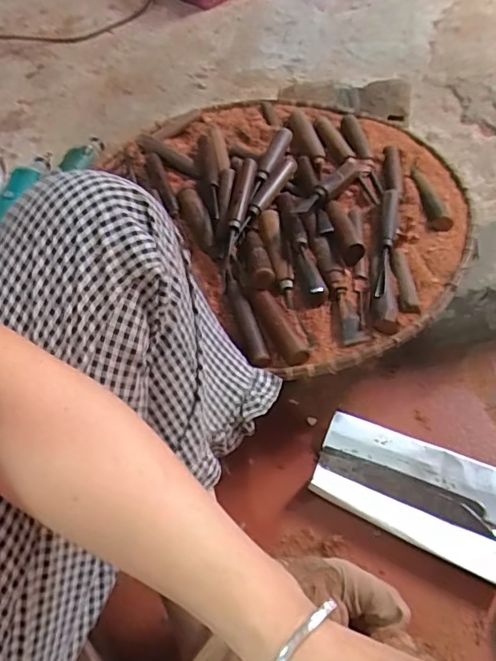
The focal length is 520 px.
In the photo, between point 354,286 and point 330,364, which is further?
point 354,286

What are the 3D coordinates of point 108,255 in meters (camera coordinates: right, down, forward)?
(-0.092, -0.049, 0.342)

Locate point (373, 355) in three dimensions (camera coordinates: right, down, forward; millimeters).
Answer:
(129, 26, 533)

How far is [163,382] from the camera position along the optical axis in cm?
38.4

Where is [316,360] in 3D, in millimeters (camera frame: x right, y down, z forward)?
(70, 31, 529)

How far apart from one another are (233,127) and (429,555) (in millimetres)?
658

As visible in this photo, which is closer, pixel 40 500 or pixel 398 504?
pixel 40 500

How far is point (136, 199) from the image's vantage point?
36.9 centimetres

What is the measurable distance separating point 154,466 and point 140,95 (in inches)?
35.82

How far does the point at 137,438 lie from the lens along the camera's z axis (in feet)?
0.91

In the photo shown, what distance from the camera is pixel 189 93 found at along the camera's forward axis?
103.1cm

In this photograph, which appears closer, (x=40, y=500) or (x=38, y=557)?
(x=40, y=500)

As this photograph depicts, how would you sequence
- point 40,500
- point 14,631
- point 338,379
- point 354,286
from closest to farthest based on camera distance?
point 40,500 → point 14,631 → point 354,286 → point 338,379

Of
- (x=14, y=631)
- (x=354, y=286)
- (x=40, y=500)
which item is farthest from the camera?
(x=354, y=286)

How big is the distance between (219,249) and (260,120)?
32.1 cm

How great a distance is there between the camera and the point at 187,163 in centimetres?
73.1

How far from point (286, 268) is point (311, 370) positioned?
12.8 centimetres

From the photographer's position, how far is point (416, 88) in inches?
39.73

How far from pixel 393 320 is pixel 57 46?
0.97 metres

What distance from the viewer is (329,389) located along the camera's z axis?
0.64m

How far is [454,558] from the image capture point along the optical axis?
50.5 centimetres

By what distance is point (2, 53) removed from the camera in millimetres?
1063

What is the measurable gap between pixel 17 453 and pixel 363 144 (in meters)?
0.70
